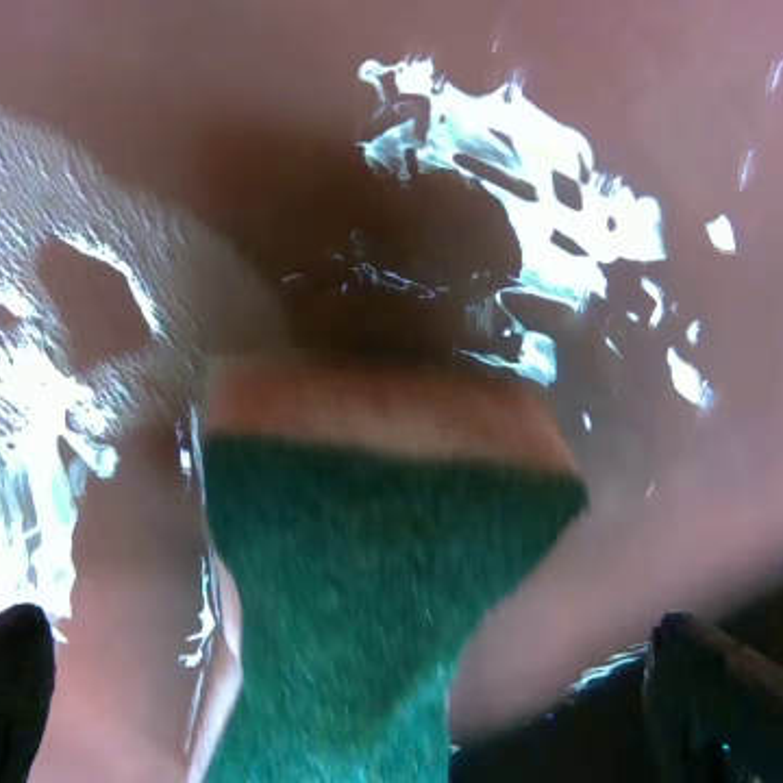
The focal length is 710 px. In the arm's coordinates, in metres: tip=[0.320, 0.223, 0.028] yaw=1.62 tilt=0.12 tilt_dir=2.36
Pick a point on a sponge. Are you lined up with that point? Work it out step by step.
Sponge: at (379, 542)
Spot straight below the gripper: (344, 644)
Gap right in the picture ≈ 0.004 m
Gap up in the picture ≈ 0.016 m
Picture right, in the arm's axes = (cos(yaw), sin(yaw)) = (cos(1.62), sin(1.62)) = (-0.049, 0.999)
Picture up, in the arm's axes = (-sin(yaw), cos(yaw)) = (-0.999, -0.049)
Move = gap right × picture right + gap up × picture up = 0.004 × (-0.049, 0.999) + 0.016 × (-0.999, -0.049) = (-0.016, 0.003) m
New position = tip + move = (0.320, 0.223) + (-0.016, 0.003) = (0.304, 0.226) m
Length of the move = √((-0.016)² + 0.003²) = 0.016 m
Lined up (within 0.02 m)? 0.016 < 0.02, so yes
